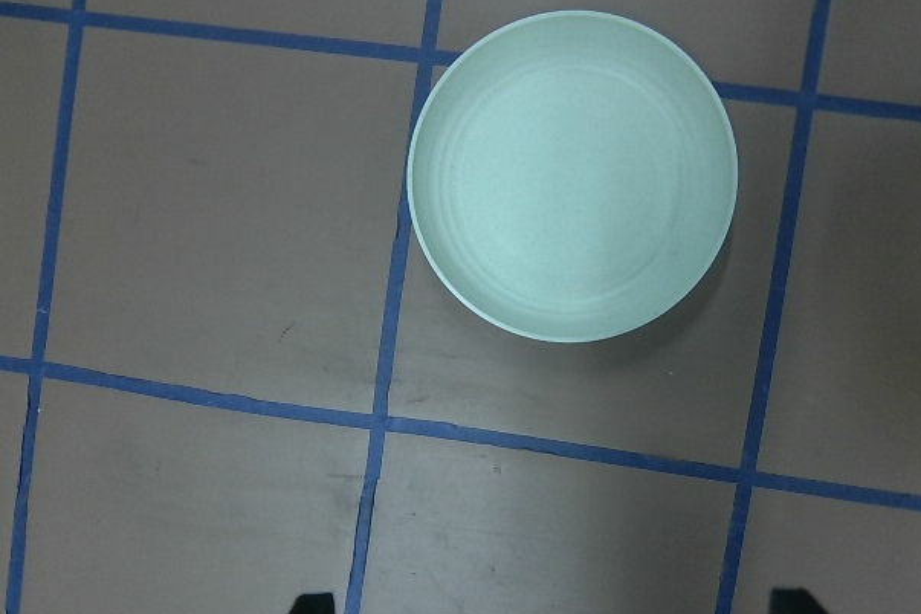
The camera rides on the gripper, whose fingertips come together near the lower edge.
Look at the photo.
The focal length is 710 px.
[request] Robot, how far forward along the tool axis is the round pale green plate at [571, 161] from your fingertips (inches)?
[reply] Something like 12.1 inches.
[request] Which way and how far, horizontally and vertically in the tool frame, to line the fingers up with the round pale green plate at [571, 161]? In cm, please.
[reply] It's 3.8 centimetres right and 14.9 centimetres up in the gripper's frame.
